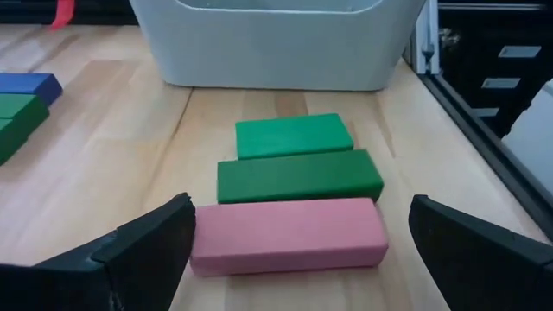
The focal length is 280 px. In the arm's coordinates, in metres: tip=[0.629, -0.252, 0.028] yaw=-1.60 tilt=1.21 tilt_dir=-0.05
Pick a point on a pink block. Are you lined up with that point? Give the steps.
Pink block: pixel (287, 234)
Where the gripper would land if lowered vertically: (303, 215)
Offset right in the picture ≈ -0.007 m
Offset up in the picture ≈ -0.008 m
Picture right, in the arm's axes = (cos(yaw), sin(yaw)) = (cos(-1.60), sin(-1.60)) = (-0.029, -1.000)
Picture up, in the arm's axes = (-sin(yaw), cos(yaw)) = (1.000, -0.029)
Move = offset right * picture right + offset up * picture up = -0.007 * (-0.029, -1.000) + (-0.008) * (1.000, -0.029) = (-0.008, 0.007) m
Target = tip + move = (0.629, -0.252) + (-0.008, 0.007) = (0.621, -0.245) m
Length of the move = sqrt((-0.008)^2 + 0.007^2) = 0.011 m
Lined up (within 0.02 m)? 0.011 < 0.02, so yes
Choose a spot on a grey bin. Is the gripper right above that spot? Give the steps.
Grey bin: pixel (276, 39)
Where the gripper would land if lowered vertically: (303, 215)
Offset right in the picture ≈ -0.013 m
Offset up in the picture ≈ 0.113 m
Picture right, in the arm's axes = (cos(yaw), sin(yaw)) = (cos(-1.60), sin(-1.60)) = (-0.029, -1.000)
Picture up, in the arm's axes = (-sin(yaw), cos(yaw)) = (1.000, -0.029)
Move = offset right * picture right + offset up * picture up = -0.013 * (-0.029, -1.000) + 0.113 * (1.000, -0.029) = (0.113, 0.010) m
Target = tip + move = (0.629, -0.252) + (0.113, 0.010) = (0.742, -0.242) m
Length of the move = sqrt(0.113^2 + 0.010^2) = 0.113 m
Lined up (within 0.02 m)? 0.113 >= 0.02, so no
